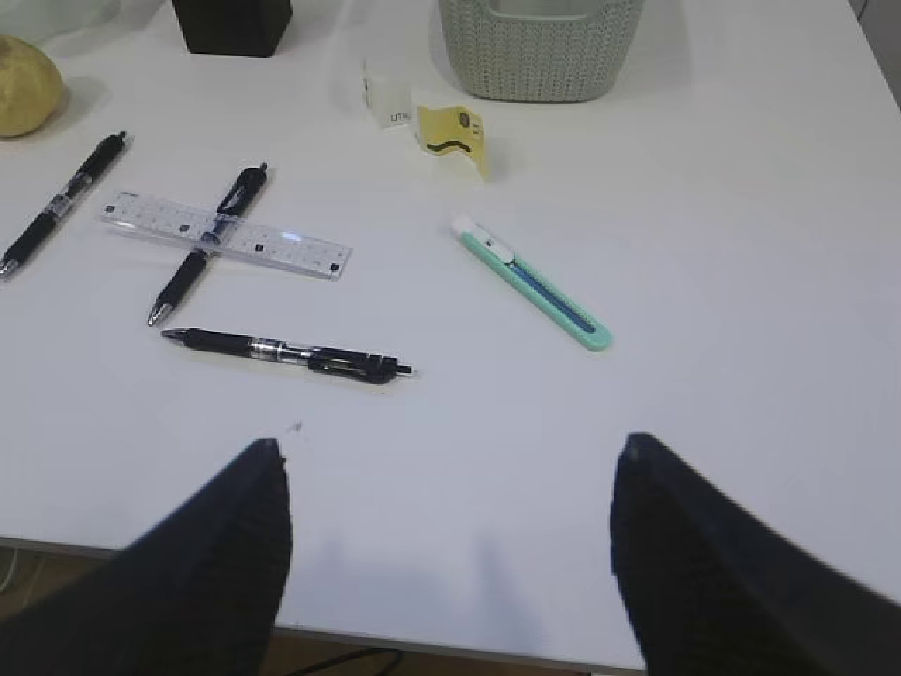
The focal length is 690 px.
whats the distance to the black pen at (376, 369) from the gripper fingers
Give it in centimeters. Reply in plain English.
The black pen at (376, 369) is located 26.2 centimetres from the end effector's fingertips.

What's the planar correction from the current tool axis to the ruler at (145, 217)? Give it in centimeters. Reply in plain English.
In the gripper's own frame, pointing the fingers straight at the ruler at (145, 217) calls for a shift of 19.2 centimetres left and 6.0 centimetres down.

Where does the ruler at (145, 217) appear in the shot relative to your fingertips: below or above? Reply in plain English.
The ruler at (145, 217) appears above the fingertips in the shot.

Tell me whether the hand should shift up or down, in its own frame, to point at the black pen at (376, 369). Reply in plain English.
In the gripper frame, pointing straight at the black pen at (376, 369) requires the gripper to move down.

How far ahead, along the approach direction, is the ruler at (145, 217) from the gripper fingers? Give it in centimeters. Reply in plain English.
The remaining forward travel before the fingers are even with the ruler is 34.9 centimetres.

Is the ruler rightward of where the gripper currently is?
No.

